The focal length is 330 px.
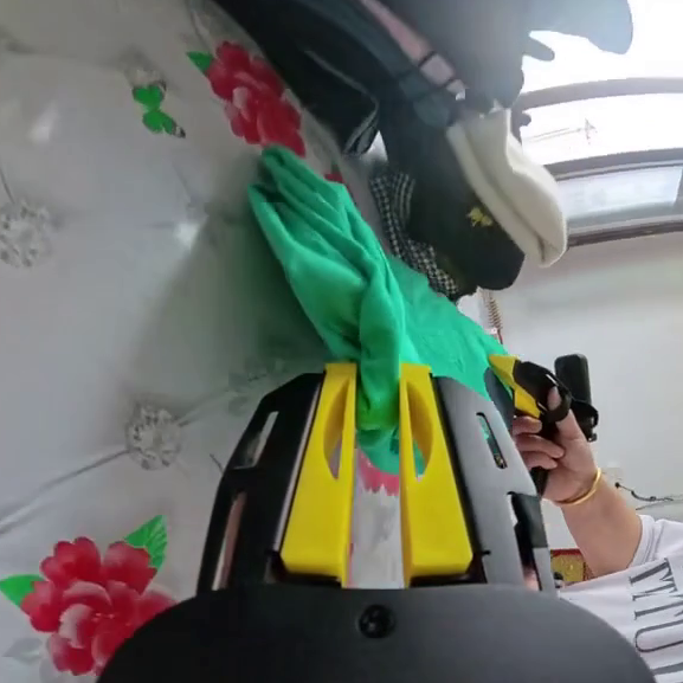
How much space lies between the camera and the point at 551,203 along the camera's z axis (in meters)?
0.448

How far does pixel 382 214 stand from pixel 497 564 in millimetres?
579

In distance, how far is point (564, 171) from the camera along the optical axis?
1930 millimetres

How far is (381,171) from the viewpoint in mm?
600

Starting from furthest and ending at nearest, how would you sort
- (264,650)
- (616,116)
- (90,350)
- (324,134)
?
1. (616,116)
2. (324,134)
3. (90,350)
4. (264,650)

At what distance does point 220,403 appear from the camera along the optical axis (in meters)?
0.230

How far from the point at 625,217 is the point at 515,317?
1127 mm

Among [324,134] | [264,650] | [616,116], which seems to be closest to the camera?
[264,650]

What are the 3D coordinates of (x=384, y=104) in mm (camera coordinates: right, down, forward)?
(49, -329, 398)

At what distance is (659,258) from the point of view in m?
1.623

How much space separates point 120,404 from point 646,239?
9.361 feet

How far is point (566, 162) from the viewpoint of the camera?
1875 millimetres

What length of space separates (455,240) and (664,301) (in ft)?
7.212

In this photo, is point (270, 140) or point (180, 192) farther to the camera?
point (270, 140)

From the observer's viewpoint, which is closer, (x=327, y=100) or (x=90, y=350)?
(x=90, y=350)

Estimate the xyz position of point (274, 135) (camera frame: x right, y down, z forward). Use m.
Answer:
(-0.081, -0.230, 0.336)

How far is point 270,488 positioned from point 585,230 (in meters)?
2.408

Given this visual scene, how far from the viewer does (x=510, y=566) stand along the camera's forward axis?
0.174 ft

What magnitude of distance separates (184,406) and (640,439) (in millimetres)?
2385

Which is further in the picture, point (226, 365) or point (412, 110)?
point (412, 110)

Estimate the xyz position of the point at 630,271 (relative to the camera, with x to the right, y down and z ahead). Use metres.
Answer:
(1.999, -0.540, 1.757)

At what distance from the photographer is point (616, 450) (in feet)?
5.069

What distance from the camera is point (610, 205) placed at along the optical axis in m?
1.775
